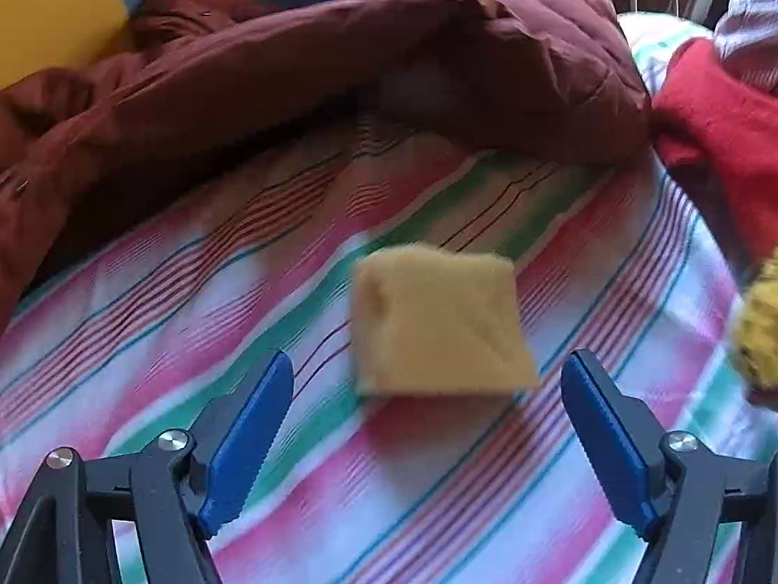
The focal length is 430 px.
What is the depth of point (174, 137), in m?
0.186
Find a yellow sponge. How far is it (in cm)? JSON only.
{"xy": [439, 328], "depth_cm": 15.0}
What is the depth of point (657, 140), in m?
0.254
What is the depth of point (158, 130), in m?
0.178
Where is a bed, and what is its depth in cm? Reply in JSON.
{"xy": [436, 552], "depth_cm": 13.1}
